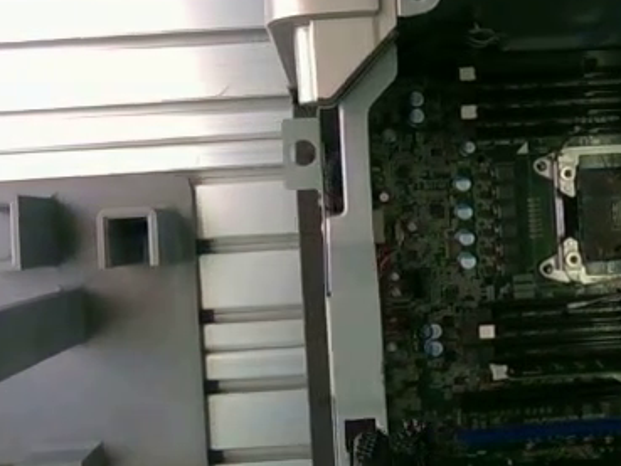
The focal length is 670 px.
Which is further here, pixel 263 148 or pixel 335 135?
pixel 263 148

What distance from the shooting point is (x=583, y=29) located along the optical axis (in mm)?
321

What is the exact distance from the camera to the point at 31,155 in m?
0.387

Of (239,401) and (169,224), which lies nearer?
(169,224)

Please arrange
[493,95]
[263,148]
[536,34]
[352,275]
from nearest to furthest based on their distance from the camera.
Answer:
[352,275]
[536,34]
[493,95]
[263,148]

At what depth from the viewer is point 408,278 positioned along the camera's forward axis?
1.178 feet

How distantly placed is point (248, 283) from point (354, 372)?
0.180 meters

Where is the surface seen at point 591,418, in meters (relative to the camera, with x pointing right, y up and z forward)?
(0.153, -0.101, 0.358)

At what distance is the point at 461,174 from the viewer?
0.358 meters

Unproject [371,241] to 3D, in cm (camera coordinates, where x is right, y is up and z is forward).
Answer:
(2.1, -0.3, 22.4)

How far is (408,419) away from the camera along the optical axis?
0.362 meters

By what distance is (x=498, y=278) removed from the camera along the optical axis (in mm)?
358

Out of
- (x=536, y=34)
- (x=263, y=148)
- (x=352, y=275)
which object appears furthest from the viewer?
(x=263, y=148)

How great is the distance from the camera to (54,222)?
14.98 inches

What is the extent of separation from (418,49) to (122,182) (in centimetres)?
18.0

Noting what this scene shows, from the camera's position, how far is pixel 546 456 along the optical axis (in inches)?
12.74

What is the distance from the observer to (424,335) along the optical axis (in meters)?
0.360

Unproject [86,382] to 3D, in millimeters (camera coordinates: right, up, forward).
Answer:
(-124, -83, 382)

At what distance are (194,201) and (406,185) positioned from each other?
12.0 cm

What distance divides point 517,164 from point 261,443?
0.212 meters

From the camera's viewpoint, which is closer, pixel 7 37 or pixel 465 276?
pixel 465 276

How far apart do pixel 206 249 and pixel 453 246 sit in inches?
5.47

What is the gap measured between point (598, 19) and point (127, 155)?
0.853 feet
